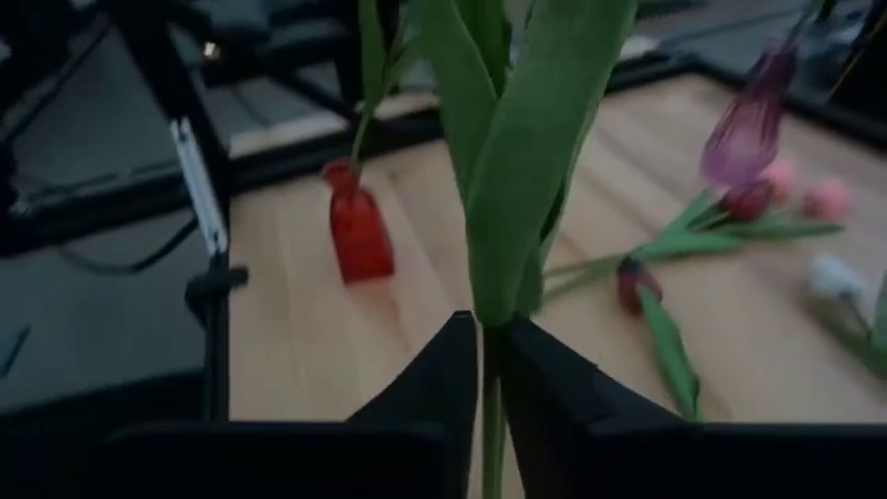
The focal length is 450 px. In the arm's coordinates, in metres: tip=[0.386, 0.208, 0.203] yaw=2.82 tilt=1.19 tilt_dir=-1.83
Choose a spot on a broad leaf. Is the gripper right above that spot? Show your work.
Broad leaf: at (520, 180)
Where the gripper would land: (491, 326)
Offset right in the image: about 0.010 m
Offset up in the image: about 0.019 m
Image right, in the arm's axes = (cos(yaw), sin(yaw)) = (cos(2.82), sin(2.82)) = (-0.949, 0.316)
Image up, in the arm's axes = (-sin(yaw), cos(yaw)) = (-0.316, -0.949)
Move = offset right * image right + offset up * image up = 0.010 * (-0.949, 0.316) + 0.019 * (-0.316, -0.949) = (-0.015, -0.015) m
New position = tip + move = (0.386, 0.208) + (-0.015, -0.015) = (0.371, 0.193) m
Length of the move = sqrt((-0.015)^2 + (-0.015)^2) = 0.021 m
Lined up (within 0.02 m)? 0.021 >= 0.02, so no
